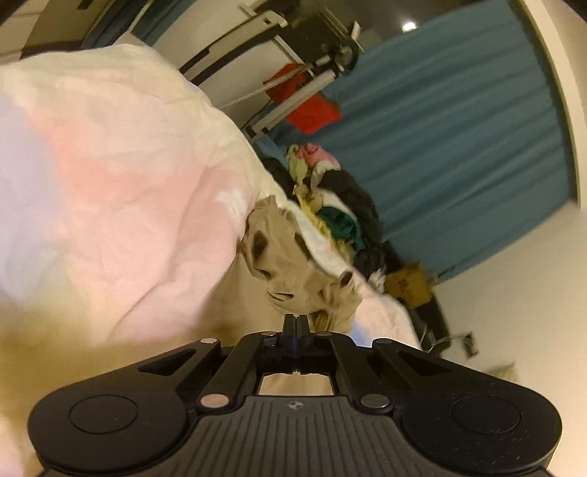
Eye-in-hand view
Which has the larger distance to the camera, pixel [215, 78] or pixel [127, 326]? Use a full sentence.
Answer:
Comparing pixel [127, 326] and pixel [215, 78], the more distant object is pixel [215, 78].
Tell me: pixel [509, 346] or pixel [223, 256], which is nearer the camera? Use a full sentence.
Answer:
Of pixel [509, 346] and pixel [223, 256], the one in front from the camera's view is pixel [223, 256].
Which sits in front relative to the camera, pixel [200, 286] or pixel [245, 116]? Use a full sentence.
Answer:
Comparing pixel [200, 286] with pixel [245, 116], the nearer to the camera is pixel [200, 286].
